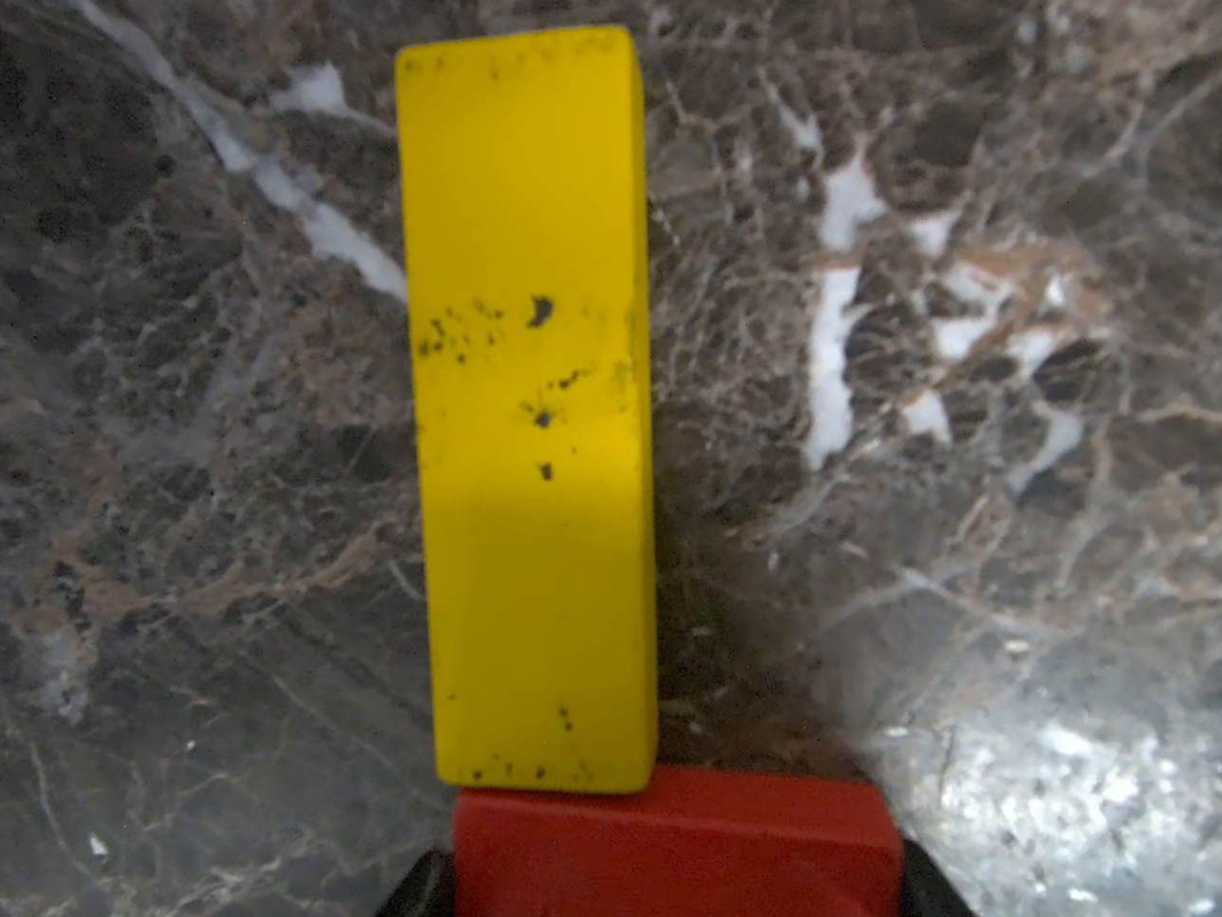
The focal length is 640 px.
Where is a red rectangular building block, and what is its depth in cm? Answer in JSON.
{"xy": [698, 906], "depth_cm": 8.4}
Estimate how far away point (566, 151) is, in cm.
7.8
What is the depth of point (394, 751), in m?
0.10
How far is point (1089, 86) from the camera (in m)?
0.08
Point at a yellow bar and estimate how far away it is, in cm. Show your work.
Pixel: (520, 112)
Edge pixels: (417, 417), (649, 408)
Size in pixels = √((649 − 417)² + (417 − 408)²) = 232 px
Actual size ≈ 3.0 cm
Distance = focal length × actual size / size in pixels = 640 × 3.0 / 232 = 8.3 cm
